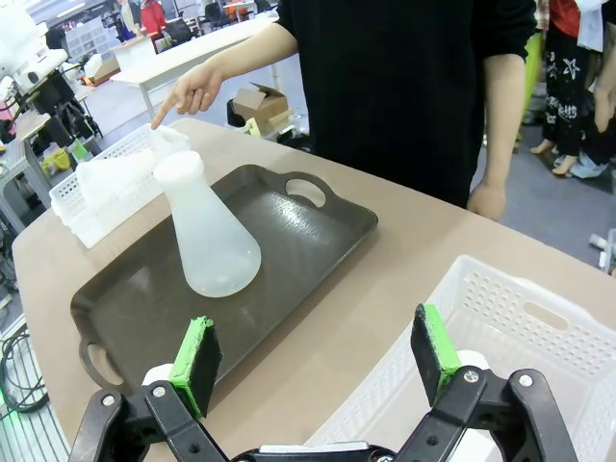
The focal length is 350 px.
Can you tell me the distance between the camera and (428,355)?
104 millimetres

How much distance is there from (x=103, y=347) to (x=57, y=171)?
366.3 cm

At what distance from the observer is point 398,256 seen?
1.405ft

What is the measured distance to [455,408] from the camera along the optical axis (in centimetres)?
7.4

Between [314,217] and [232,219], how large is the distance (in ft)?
0.471

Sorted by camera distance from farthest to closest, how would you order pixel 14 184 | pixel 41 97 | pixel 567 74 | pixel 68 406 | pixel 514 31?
pixel 14 184, pixel 567 74, pixel 41 97, pixel 514 31, pixel 68 406

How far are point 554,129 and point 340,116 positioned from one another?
182.7 centimetres

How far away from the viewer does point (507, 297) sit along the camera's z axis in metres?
0.299

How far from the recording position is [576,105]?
1351 mm

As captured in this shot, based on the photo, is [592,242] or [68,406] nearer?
[68,406]

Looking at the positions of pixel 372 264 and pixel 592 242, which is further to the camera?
pixel 592 242

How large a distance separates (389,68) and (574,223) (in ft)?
5.286

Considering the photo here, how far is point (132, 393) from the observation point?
13.59 inches

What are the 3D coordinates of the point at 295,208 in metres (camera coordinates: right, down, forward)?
(-0.019, -0.047, 0.523)

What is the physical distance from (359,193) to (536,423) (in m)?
0.477

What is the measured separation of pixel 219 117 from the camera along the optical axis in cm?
310.1

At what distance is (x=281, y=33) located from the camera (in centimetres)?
56.5

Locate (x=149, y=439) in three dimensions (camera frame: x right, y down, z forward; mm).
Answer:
(-48, 60, 85)

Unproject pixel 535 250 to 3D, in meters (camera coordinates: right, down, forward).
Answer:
(0.296, 0.014, 0.389)

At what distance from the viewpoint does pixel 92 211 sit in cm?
52.5

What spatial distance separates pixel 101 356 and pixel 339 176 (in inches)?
17.63

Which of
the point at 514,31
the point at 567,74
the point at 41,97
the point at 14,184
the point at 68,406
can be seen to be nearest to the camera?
the point at 68,406

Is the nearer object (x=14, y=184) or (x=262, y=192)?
(x=262, y=192)
